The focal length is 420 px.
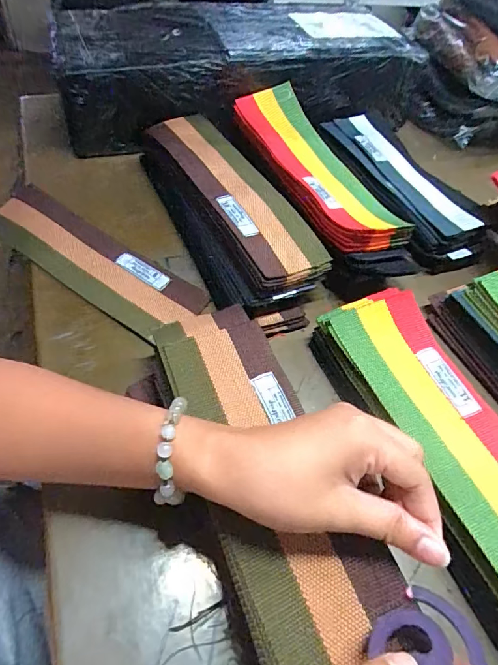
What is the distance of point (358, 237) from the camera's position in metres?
0.393

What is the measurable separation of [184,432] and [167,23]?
1.936 ft

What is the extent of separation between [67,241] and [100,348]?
15.7 centimetres

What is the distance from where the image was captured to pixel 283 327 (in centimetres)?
40.7

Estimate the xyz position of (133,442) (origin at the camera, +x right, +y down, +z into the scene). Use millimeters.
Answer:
(-63, 59, 236)

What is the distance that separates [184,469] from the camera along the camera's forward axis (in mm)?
228

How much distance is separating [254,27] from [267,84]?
9.0cm

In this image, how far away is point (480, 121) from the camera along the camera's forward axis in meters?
0.615

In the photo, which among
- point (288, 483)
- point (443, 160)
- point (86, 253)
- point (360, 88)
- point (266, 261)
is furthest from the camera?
point (443, 160)

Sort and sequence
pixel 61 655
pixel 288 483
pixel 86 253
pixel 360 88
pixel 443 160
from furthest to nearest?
1. pixel 443 160
2. pixel 360 88
3. pixel 86 253
4. pixel 61 655
5. pixel 288 483

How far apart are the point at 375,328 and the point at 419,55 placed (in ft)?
1.482

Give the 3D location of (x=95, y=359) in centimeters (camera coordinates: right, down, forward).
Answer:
(-13.8, 2.3, 38.0)

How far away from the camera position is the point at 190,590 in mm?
284

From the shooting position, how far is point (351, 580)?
23.9 cm

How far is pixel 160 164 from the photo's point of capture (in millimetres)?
521

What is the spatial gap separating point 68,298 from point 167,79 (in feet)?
1.028

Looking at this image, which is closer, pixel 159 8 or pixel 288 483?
pixel 288 483

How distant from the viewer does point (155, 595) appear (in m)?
0.282

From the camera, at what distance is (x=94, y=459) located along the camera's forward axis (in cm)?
25.2

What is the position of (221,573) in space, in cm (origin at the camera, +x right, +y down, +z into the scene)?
(-1.8, 15.4, 28.9)

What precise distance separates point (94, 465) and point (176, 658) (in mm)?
122

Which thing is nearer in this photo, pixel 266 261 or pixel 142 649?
pixel 142 649

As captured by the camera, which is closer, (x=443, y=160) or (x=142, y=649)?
(x=142, y=649)
